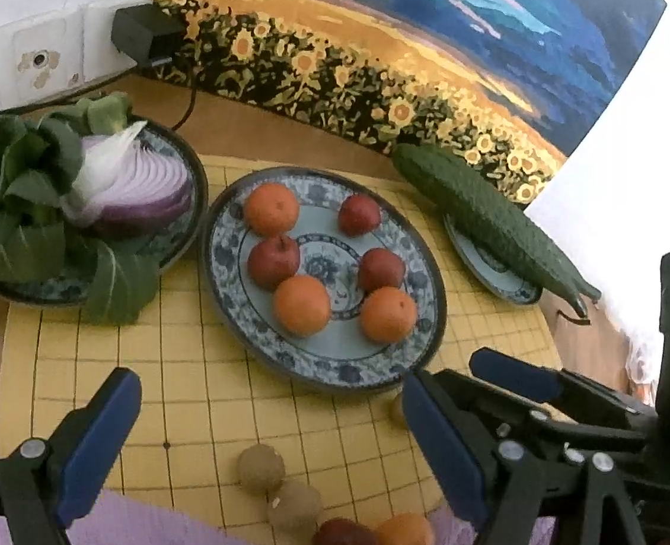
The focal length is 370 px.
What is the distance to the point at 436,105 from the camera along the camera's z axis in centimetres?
34.1

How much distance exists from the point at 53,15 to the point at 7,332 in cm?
26.5

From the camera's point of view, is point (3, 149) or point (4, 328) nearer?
point (3, 149)

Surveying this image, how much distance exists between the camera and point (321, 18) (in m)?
0.28

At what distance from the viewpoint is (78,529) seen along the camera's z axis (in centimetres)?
9.9

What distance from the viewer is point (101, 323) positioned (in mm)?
160

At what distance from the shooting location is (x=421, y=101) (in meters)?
0.34

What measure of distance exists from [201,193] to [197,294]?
0.225 ft

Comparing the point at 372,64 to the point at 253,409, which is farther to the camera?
the point at 372,64

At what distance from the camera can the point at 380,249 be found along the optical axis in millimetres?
239

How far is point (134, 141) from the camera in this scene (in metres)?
0.18

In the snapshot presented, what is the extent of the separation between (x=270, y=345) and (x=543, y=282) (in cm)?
29.5

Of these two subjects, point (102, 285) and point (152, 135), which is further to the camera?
point (152, 135)

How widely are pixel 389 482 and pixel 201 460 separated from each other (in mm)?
109

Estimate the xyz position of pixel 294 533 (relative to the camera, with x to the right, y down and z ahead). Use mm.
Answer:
(-14, 131, 148)

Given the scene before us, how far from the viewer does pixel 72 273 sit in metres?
0.16

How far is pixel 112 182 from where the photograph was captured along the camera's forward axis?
155 millimetres

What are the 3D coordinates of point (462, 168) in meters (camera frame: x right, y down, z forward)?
(0.128, -0.100, 0.333)

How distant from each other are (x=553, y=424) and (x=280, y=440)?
13.4cm

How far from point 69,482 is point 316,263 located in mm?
207

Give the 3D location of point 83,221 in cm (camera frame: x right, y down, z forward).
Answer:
(-12.7, -2.7, 15.1)

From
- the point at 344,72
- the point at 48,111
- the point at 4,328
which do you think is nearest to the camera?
the point at 4,328

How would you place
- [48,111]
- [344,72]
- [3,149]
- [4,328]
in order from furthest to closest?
[344,72] → [48,111] → [4,328] → [3,149]
